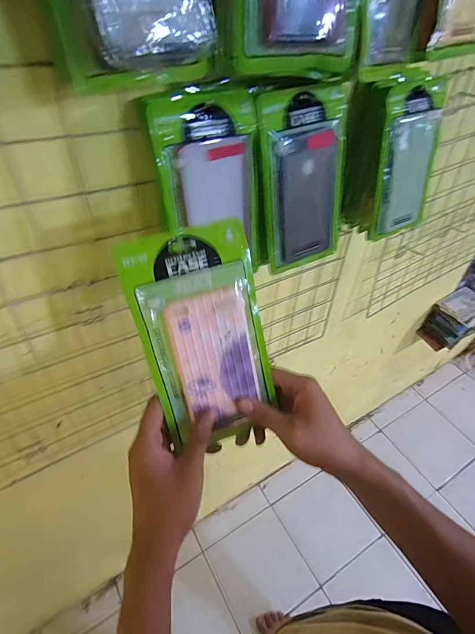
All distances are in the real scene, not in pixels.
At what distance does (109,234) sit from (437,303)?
1.105 metres

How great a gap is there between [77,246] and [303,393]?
308 millimetres

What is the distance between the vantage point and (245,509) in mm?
1355

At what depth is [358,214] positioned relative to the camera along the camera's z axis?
58.2 centimetres

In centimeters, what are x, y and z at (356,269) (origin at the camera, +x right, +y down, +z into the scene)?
(26.6, -10.6, 80.6)

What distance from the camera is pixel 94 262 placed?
0.443m

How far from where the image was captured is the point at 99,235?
0.429 meters

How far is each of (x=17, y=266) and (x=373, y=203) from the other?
0.489 meters

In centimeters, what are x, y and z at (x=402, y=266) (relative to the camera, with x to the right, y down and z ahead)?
(38.5, -11.8, 84.2)

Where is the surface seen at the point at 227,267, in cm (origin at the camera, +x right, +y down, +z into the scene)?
(-0.9, -4.4, 31.9)

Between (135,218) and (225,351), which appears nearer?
(225,351)

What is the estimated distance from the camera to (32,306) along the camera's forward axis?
1.476ft

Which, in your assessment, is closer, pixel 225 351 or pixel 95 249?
pixel 225 351

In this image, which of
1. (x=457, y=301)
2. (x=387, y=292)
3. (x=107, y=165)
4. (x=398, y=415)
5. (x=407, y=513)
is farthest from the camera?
(x=398, y=415)

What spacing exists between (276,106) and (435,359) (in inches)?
70.01

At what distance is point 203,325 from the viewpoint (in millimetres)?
326

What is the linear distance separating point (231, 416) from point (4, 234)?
303mm

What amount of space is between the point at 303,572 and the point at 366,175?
1291 millimetres

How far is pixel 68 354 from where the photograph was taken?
518 mm

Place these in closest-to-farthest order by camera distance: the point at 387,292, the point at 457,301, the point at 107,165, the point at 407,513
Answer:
the point at 407,513
the point at 107,165
the point at 387,292
the point at 457,301

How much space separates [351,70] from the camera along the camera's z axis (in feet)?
1.097

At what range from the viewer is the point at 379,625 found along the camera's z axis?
0.387 metres
